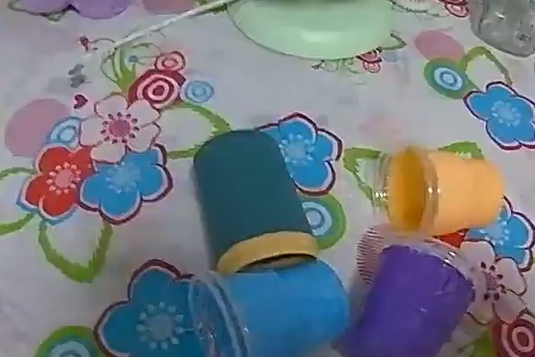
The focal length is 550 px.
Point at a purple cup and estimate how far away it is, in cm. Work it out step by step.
Position in the image: (417, 298)
Edge pixels: (368, 290), (452, 332)
Apparent size = sqrt((452 - 368)^2 + (332 - 290)^2) = 94 px
Actual size ≈ 5.9 cm
Depth = focal length * actual size / apparent size = 550 * 5.9 / 94 = 34.5 cm
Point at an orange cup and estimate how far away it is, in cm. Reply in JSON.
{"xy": [433, 194], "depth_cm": 36.4}
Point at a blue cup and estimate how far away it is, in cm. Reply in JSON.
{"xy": [259, 319], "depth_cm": 29.5}
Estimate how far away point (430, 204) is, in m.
0.366
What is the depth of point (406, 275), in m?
0.330
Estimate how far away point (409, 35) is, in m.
0.551
